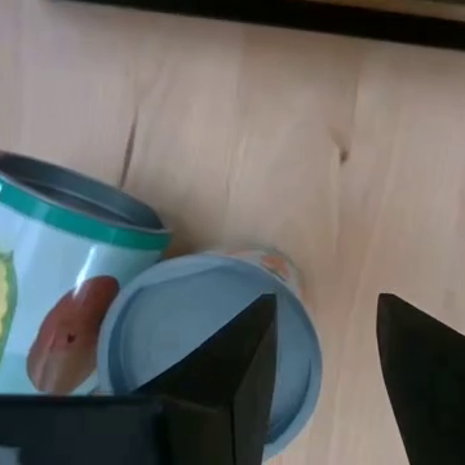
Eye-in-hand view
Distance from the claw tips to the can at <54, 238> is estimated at 7.7cm.
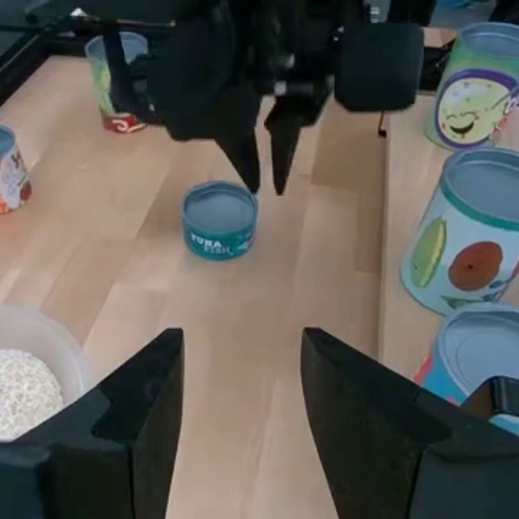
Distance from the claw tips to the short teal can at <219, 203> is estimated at 29.1cm.
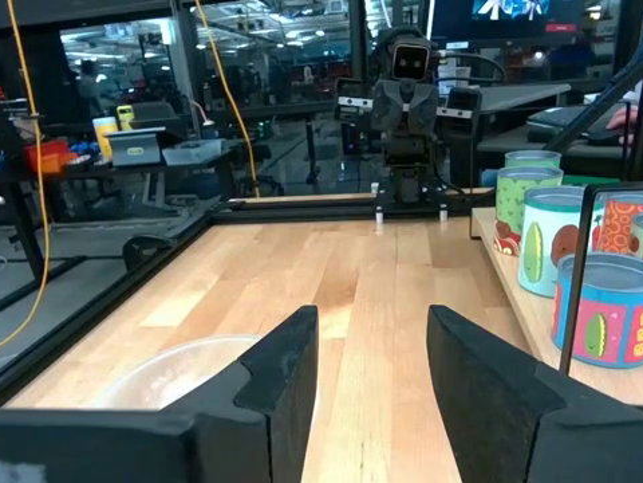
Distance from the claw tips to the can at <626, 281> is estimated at 24.9cm.
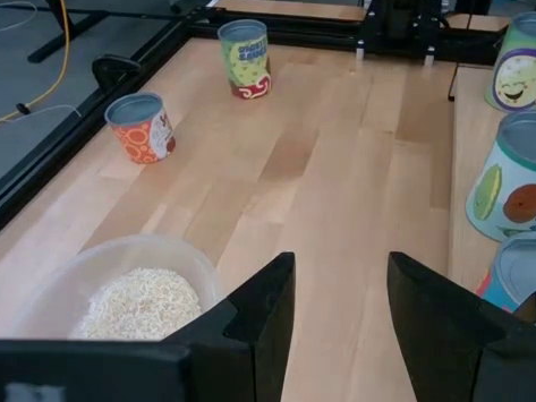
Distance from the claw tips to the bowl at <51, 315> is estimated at 28.0cm.
